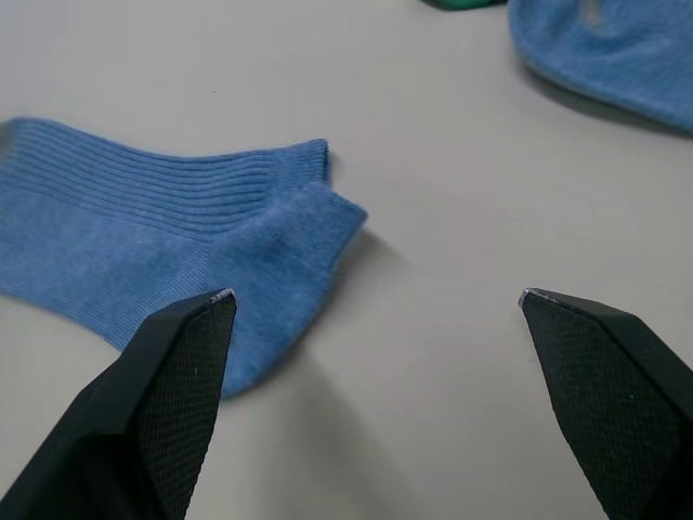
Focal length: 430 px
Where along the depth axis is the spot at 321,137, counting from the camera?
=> 17.9 cm.
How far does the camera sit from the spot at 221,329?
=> 9.2 cm.
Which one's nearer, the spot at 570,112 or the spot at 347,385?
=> The spot at 347,385.
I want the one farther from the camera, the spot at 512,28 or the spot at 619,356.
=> The spot at 512,28.
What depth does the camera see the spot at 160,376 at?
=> 6.2 cm.
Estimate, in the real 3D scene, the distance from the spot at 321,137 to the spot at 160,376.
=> 13.6 cm.
